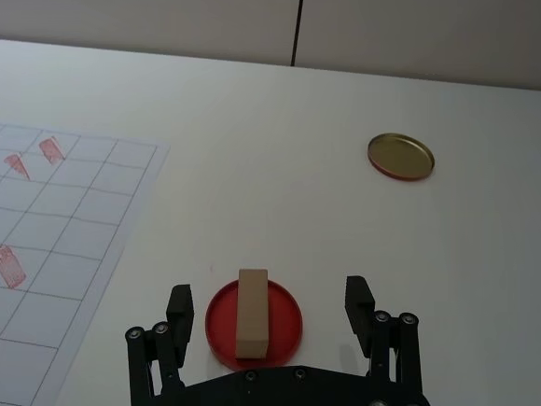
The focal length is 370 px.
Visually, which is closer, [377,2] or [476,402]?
[476,402]

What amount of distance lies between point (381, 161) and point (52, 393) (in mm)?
323

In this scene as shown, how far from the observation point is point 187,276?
0.276 metres

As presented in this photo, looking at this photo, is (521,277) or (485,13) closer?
(521,277)

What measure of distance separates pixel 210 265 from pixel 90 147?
175mm

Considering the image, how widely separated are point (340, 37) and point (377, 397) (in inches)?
17.79

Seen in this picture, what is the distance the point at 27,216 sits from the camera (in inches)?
11.47

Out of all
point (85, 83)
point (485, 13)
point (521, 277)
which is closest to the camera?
point (521, 277)

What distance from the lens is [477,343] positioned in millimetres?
264

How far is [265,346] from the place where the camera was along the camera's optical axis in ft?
0.740

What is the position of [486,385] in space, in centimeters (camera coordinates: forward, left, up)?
(24.7, -14.4, -12.2)

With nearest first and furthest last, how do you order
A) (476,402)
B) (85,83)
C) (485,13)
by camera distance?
(476,402), (85,83), (485,13)

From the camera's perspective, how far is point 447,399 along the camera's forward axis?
0.239 metres

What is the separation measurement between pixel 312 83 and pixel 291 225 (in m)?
0.213

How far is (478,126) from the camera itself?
0.422 m

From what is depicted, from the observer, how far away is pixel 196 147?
358 millimetres

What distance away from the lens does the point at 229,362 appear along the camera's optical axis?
0.235m

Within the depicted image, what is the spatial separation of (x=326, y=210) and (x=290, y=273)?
0.071 m

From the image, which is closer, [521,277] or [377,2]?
[521,277]

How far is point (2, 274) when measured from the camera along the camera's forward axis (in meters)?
0.258

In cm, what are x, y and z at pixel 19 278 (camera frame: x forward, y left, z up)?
(25.8, 18.1, -5.4)

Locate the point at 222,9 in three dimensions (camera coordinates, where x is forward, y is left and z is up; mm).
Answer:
(442, 59, 237)

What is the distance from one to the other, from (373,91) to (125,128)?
11.47 inches
